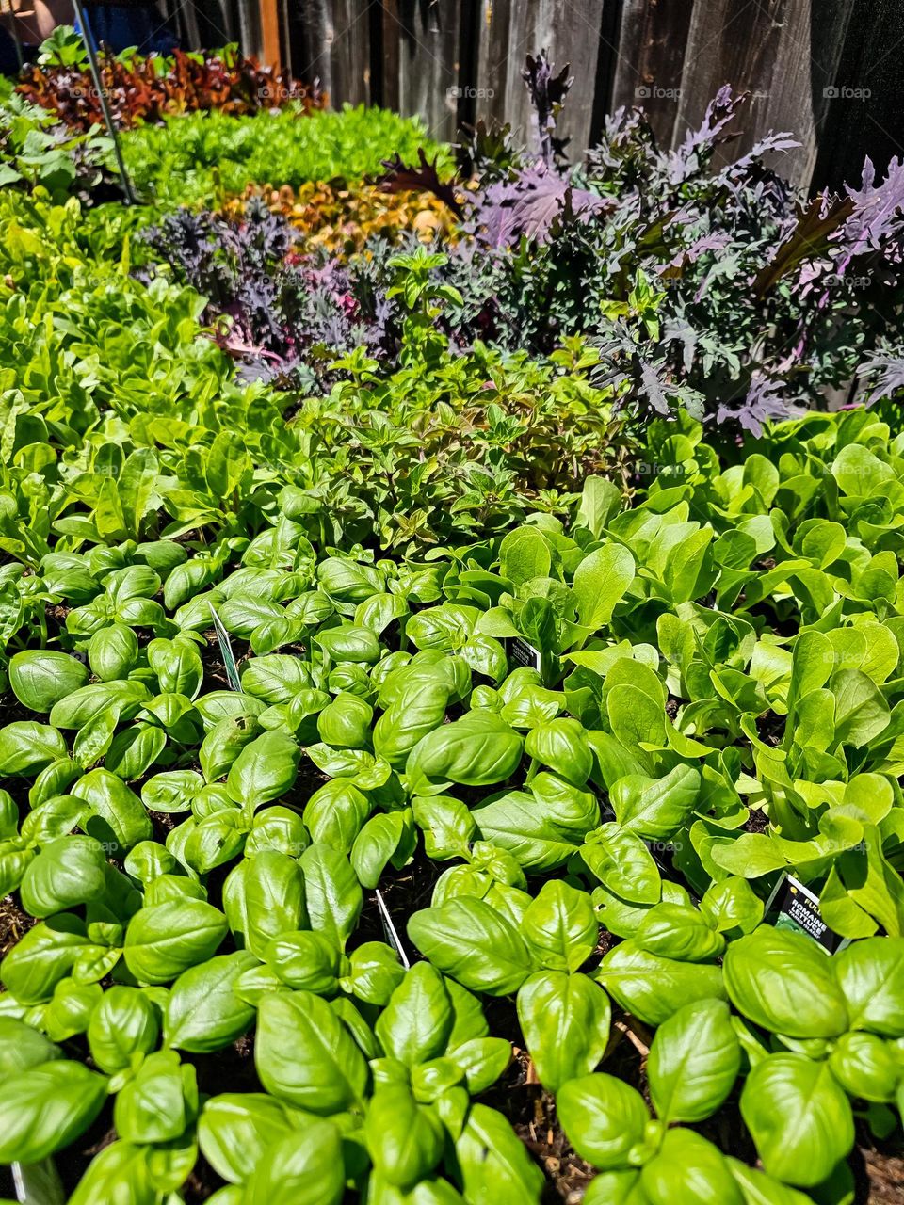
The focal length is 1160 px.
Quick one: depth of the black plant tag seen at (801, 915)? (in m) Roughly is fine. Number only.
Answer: 0.57
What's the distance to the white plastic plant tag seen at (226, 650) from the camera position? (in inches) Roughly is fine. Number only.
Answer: 26
